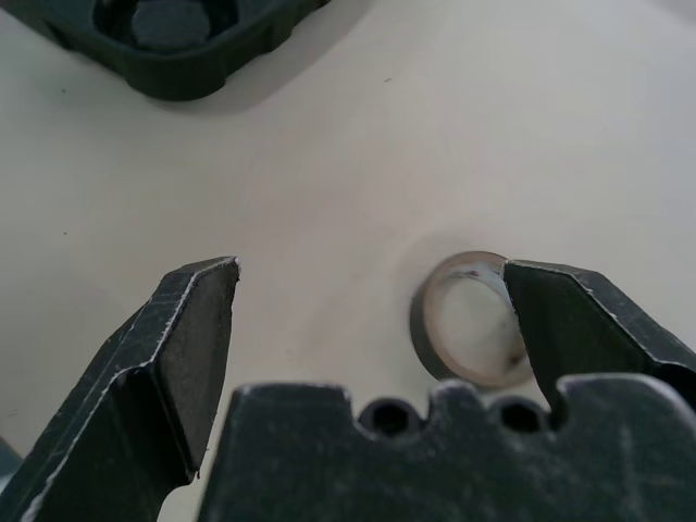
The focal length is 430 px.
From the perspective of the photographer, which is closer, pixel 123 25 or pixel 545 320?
pixel 545 320

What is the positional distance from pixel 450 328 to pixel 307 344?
0.181ft

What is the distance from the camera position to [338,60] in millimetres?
205

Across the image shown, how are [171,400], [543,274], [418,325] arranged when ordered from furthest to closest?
1. [418,325]
2. [543,274]
3. [171,400]

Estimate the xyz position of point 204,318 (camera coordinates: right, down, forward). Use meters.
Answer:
(-0.024, 0.011, 0.076)

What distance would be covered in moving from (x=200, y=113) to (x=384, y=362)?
5.03 inches

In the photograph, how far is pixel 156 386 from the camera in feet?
0.190

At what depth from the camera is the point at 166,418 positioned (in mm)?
61

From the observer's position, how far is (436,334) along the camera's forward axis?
161mm

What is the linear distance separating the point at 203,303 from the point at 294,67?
0.156 meters

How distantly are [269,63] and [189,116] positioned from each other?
0.046 meters

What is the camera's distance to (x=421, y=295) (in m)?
0.167

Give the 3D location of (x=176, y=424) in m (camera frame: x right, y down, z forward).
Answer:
(-0.024, 0.024, 0.062)

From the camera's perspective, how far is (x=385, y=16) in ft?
0.719

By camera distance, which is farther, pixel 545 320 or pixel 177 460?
pixel 545 320

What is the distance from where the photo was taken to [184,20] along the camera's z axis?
17.9 centimetres

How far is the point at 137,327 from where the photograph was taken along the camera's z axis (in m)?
0.064

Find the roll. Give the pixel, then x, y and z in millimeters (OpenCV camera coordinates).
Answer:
[467,332], at (47, 28, 163)
